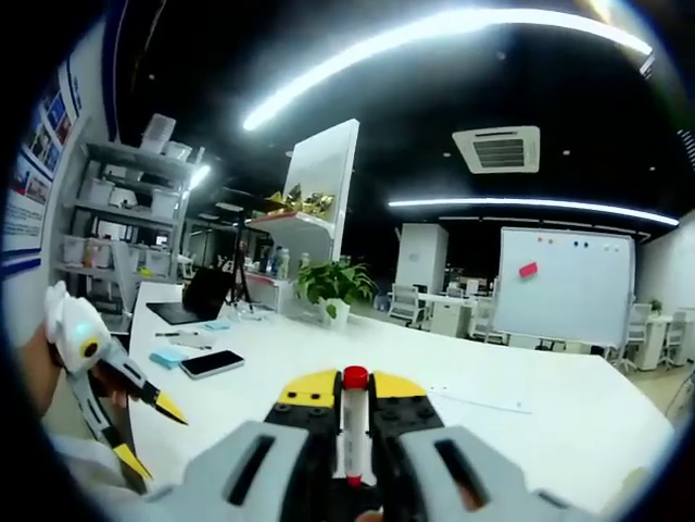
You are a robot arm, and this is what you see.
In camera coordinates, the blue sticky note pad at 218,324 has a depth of 72.7 cm.
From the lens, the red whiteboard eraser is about 98.2 cm away.
